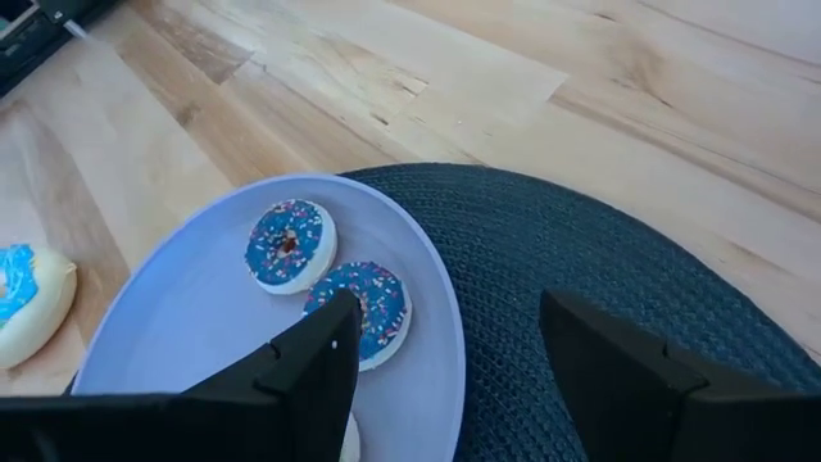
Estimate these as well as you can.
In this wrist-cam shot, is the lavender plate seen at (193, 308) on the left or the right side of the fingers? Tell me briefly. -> Going by the photo, left.
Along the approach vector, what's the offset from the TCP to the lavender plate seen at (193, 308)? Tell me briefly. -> About 0.101 m, forward only.
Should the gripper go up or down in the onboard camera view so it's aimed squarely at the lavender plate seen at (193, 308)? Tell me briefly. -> Down, toward the lavender plate seen at (193, 308).
